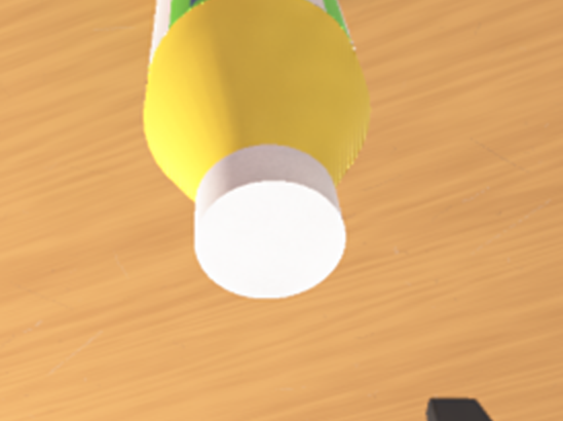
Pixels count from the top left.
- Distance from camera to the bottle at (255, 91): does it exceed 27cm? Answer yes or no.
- No
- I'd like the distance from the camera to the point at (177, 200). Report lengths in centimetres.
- 34.9cm
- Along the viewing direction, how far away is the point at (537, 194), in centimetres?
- 36.2cm
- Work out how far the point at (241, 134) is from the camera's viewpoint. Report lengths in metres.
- 0.170m
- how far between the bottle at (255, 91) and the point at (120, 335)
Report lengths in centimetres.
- 24.8cm
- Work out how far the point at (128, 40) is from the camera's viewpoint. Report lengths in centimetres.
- 30.3cm
